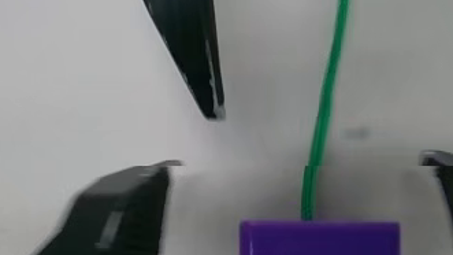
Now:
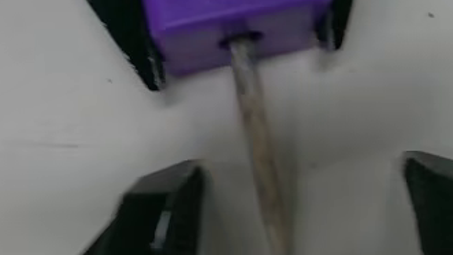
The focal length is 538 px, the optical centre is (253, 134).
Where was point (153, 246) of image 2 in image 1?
on the gripper
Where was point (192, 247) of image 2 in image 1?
on the gripper
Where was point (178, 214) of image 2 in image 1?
on the gripper
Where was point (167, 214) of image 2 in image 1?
on the gripper
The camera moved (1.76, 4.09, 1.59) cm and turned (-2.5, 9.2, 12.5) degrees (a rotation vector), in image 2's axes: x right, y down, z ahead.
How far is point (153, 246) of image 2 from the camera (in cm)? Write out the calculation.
In image 1: it moves with the camera, so can't triangulate
Depth by eye ~ 6.8 cm
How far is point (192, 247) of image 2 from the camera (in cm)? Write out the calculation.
In image 1: it moves with the camera, so can't triangulate
Depth by eye ~ 8.6 cm
